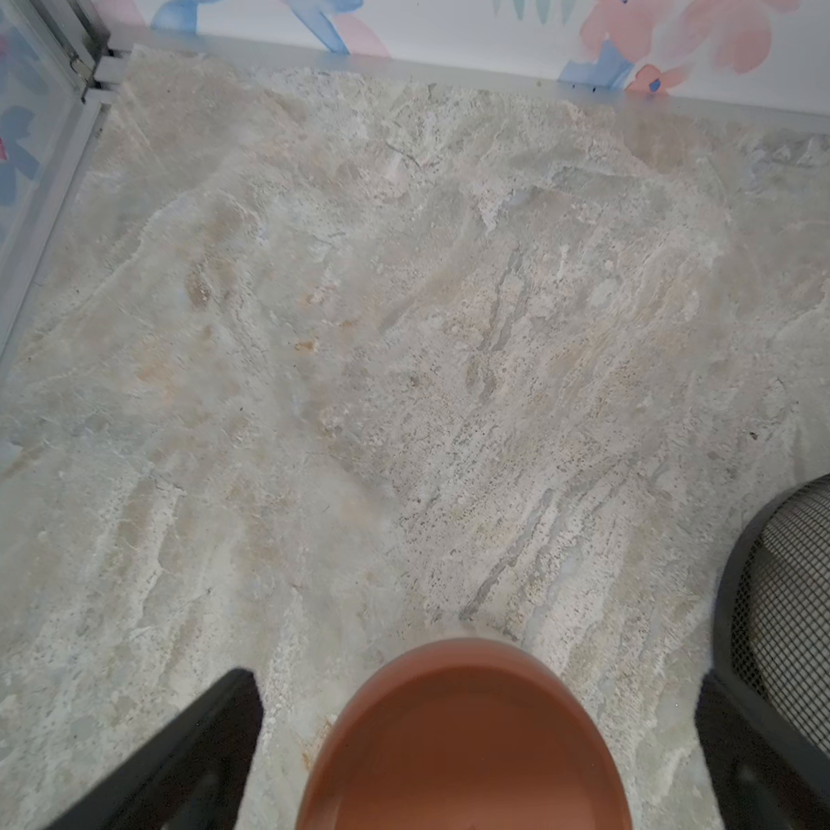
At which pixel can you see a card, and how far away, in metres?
I can't spot any card.
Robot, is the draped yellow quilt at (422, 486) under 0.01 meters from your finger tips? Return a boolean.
I can't spot any draped yellow quilt.
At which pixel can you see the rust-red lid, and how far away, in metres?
(466, 741), 0.11 meters
